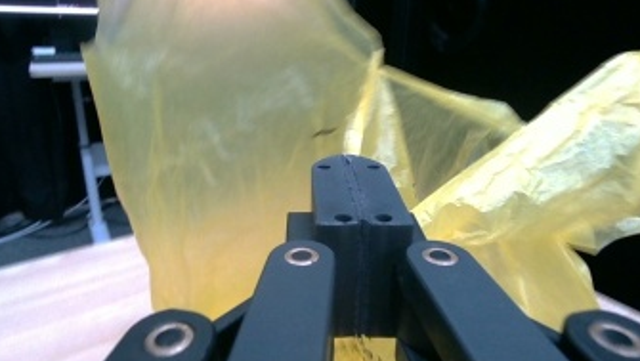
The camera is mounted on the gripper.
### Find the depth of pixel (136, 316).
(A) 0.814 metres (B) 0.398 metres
(B) 0.398 metres

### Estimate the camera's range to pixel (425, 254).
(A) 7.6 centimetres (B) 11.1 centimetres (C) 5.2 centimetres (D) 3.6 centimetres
(A) 7.6 centimetres

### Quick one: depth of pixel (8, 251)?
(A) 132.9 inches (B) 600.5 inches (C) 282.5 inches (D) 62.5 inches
(D) 62.5 inches

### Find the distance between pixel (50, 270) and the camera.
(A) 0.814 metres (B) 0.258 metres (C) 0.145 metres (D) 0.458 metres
(D) 0.458 metres

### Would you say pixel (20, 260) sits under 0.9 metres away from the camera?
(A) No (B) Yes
(A) No

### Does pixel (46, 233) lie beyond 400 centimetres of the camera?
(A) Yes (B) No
(B) No

